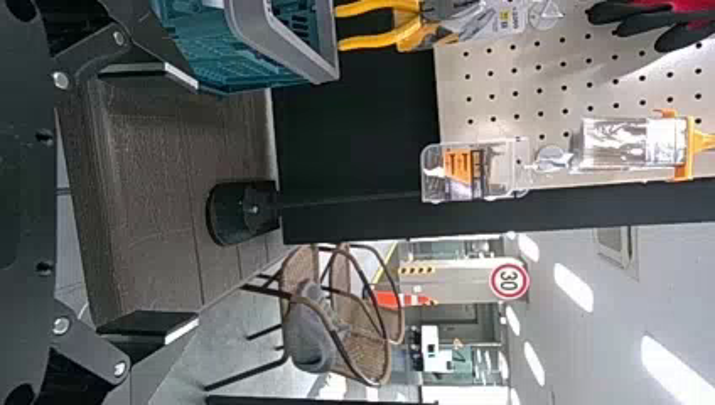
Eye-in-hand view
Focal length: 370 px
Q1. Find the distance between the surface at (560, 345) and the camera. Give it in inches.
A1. 152.5 inches

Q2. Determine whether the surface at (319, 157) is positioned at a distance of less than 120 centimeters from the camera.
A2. Yes

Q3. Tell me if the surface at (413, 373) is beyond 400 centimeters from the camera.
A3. Yes

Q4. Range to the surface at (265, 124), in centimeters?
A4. 58.0 centimeters

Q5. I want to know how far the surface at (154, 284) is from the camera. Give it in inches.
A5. 13.1 inches

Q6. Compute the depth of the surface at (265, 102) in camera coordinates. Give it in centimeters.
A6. 58.5 centimeters

